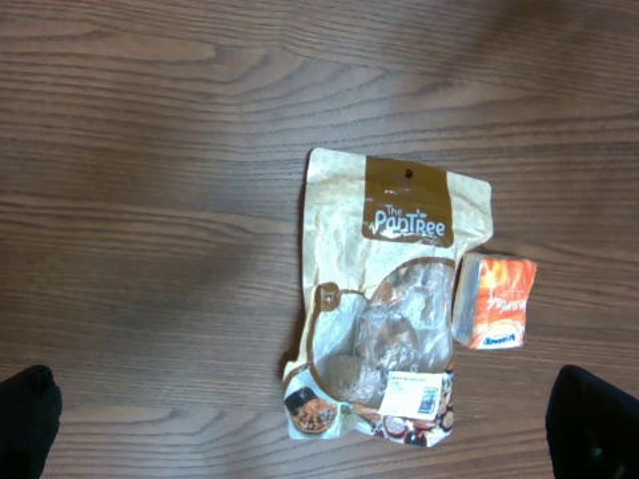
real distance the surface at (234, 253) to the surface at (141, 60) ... 16 cm
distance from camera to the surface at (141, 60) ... 30 cm
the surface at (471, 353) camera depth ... 39 cm
